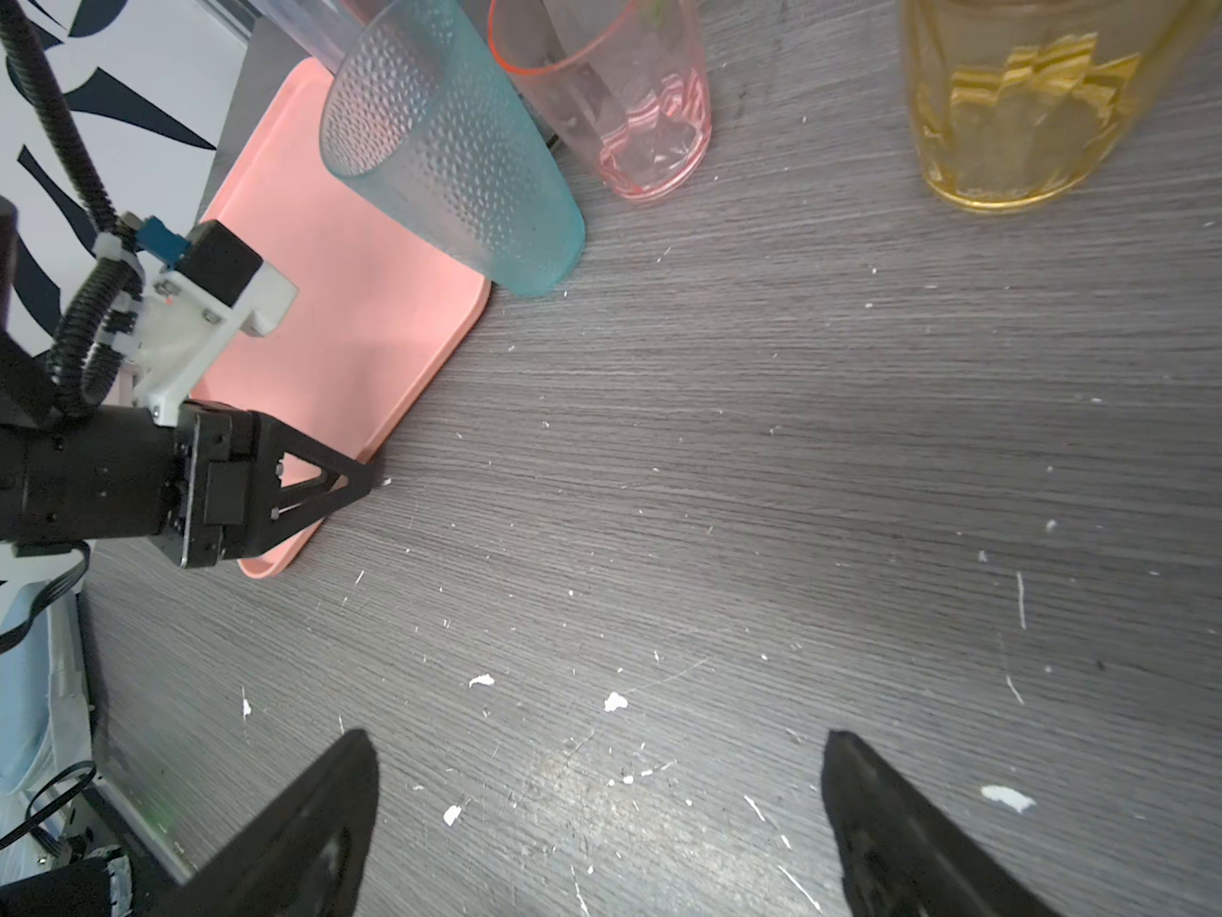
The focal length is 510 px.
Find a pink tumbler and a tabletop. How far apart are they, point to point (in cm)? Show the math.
Pink tumbler: pixel (637, 120), depth ≈ 22.3 cm
Tabletop: pixel (771, 475), depth ≈ 21.0 cm
Offset in the image plane ≈ 15.4 cm
Depth offset = 22.3 − 21.0 = 1.3 cm
Total distance = √(offset in the image plane² + depth offset²) = √(15.4² + 1.3²) = 15.5 cm
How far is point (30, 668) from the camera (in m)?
0.438
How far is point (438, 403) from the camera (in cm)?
31.2
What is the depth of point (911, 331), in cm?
19.7
